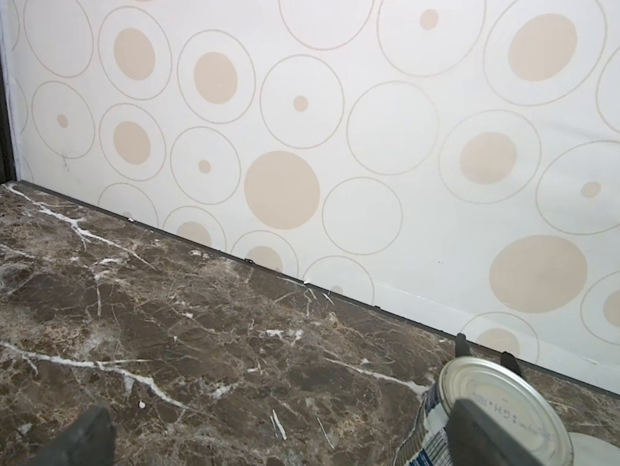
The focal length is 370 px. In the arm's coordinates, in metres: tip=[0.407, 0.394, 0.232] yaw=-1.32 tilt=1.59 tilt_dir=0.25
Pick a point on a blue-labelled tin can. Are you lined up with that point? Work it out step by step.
Blue-labelled tin can: pixel (523, 416)
Spot straight below the gripper: below the image
Error right in the image ≈ 0.185 m
Error up in the image ≈ 0.107 m
Image right, in the arm's axes = (cos(yaw), sin(yaw)) = (cos(-1.32), sin(-1.32)) = (0.248, -0.969)
Image up, in the arm's axes = (-sin(yaw), cos(yaw)) = (0.969, 0.248)
Move = error right × image right + error up × image up = 0.185 × (0.248, -0.969) + 0.107 × (0.969, 0.248) = (0.150, -0.153) m
Target = tip + move = (0.407, 0.394) + (0.150, -0.153) = (0.557, 0.241) m
Length of the move = √(0.150² + (-0.153)²) = 0.214 m
Lined up (within 0.02 m)? 0.214 ≥ 0.02, so no
